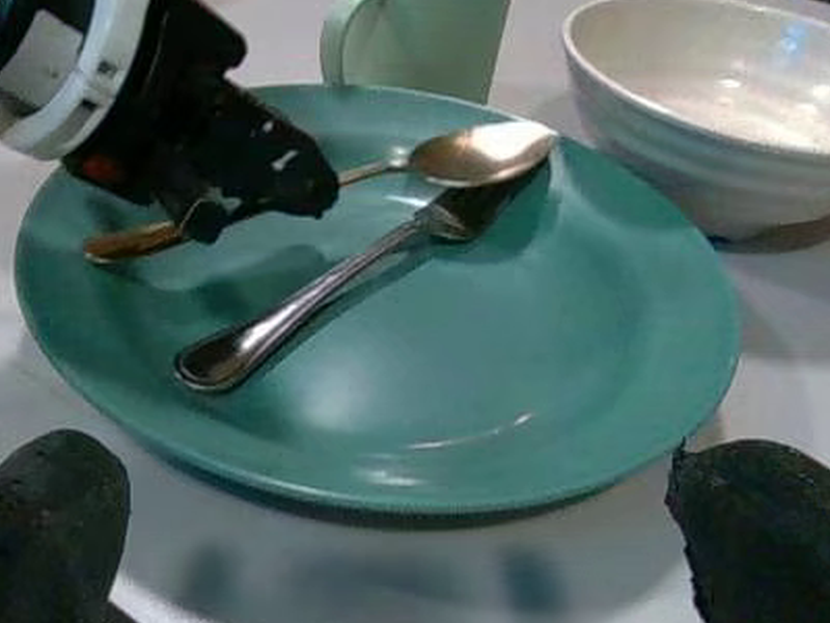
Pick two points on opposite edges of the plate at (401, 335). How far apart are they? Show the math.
Real size: about 20.3 cm
Endpoints: (49, 358), (736, 315)
Apparent size = sqrt((736 - 49)^2 + (358 - 315)^2) = 688 px
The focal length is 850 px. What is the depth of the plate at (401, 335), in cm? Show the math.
Depth = focal length * real size / apparent size = 850 * 20.3 / 688 = 25.1 cm
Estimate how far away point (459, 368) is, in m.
0.27
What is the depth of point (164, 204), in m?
0.24
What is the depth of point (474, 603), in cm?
21.4
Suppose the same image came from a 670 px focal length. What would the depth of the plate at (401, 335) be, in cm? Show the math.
Depth = focal length * real size / apparent size = 670 * 20.3 / 688 = 19.8 cm
